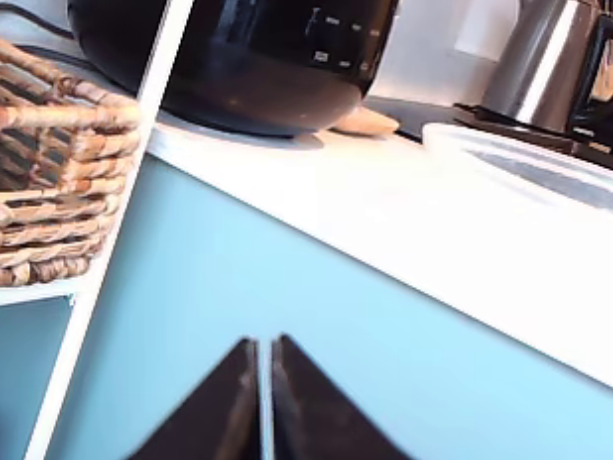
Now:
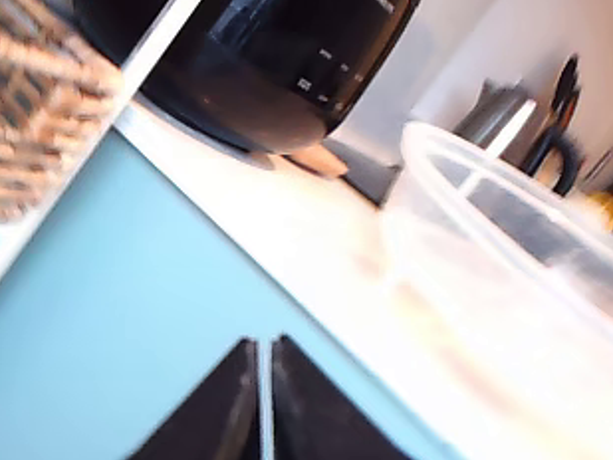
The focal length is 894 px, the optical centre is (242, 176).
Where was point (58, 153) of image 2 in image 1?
[101, 196]
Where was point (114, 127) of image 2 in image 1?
[149, 155]
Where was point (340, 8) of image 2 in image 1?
out of view
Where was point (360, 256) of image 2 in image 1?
[428, 207]
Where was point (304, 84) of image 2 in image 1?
[321, 56]
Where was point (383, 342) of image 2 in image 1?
[468, 285]
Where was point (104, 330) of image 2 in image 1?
[200, 349]
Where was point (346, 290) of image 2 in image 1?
[418, 245]
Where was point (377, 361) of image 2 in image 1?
[467, 306]
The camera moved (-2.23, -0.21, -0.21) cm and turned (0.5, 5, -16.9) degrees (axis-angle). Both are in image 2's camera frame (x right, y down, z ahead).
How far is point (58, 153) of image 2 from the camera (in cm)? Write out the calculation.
Same point in image 1: (101, 196)
Lens distortion: small
Without the rotation = (101, 196) rotated by (-0.5, -5, 16.9) degrees = (20, 150)
Shift in x = 20 - 58 = -38 px
Pixels from centre = 20 - 242 = -222 px
Depth = (focal length * move right - pixels from centre * move ahead) / shift = (894 * (-2.23) - (-222) * (-0.21)) / (-38) = (-1993.62 - 46.62) / (-38) = -2040.24 / (-38) = 53.7 cm
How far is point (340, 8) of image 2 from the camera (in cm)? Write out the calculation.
Same point in image 1: out of view, so can't triangulate
Estimated depth ≈ 66.5 cm
